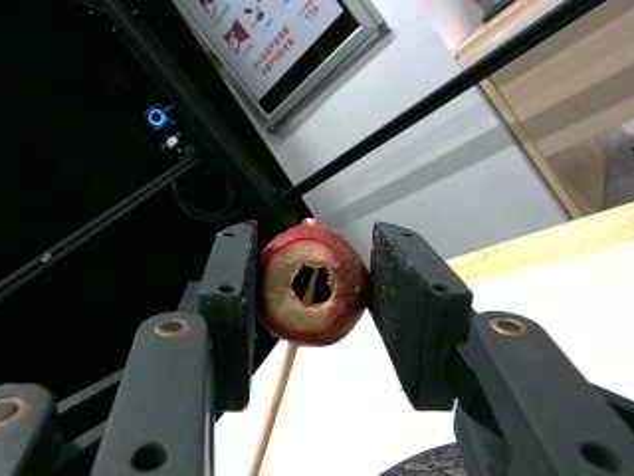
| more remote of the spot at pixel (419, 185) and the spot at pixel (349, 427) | the spot at pixel (419, 185) |
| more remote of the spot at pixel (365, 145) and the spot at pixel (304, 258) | the spot at pixel (365, 145) |
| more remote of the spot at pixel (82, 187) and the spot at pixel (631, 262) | the spot at pixel (82, 187) |
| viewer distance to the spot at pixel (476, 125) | 5.0 feet |
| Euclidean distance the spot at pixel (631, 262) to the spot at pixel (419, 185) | 4.8 feet |
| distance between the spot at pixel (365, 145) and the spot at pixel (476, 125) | 1.5 feet |
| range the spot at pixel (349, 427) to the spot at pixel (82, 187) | 4.3 feet |
